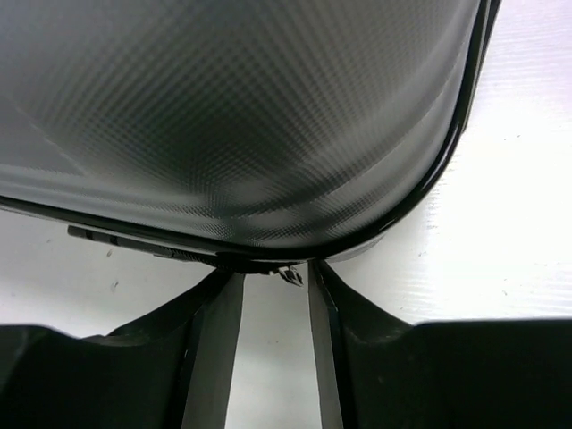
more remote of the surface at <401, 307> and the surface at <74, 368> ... the surface at <401, 307>
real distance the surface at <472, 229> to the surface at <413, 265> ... 4.1 centimetres
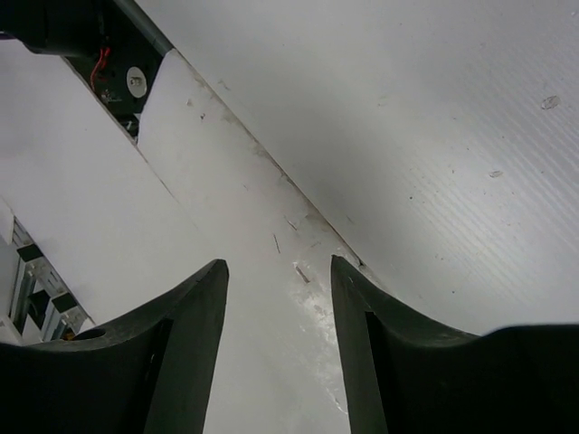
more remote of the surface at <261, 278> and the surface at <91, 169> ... the surface at <91, 169>
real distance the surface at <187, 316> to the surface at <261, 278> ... 26.1 centimetres
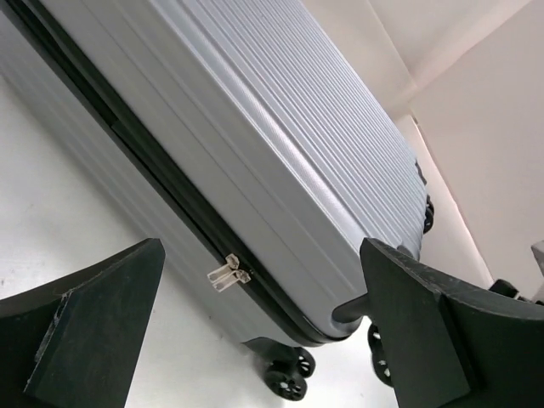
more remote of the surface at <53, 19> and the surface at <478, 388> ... the surface at <53, 19>
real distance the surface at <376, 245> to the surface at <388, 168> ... 28.0 centimetres
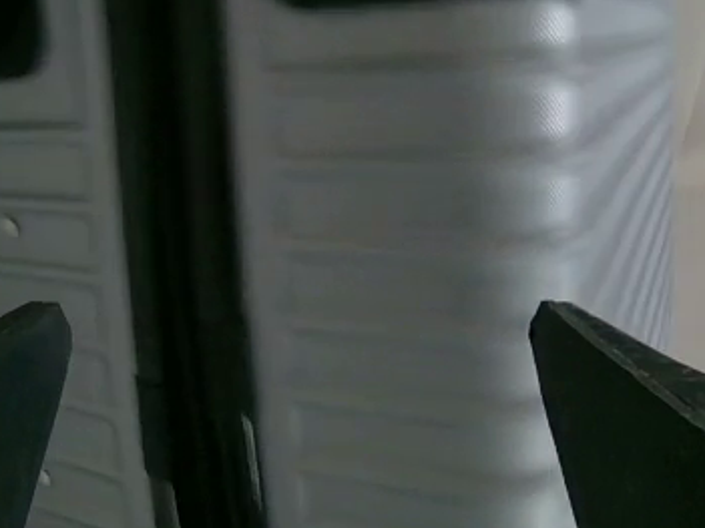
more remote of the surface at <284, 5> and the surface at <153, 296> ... the surface at <153, 296>
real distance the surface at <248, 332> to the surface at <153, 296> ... 3.1 centimetres
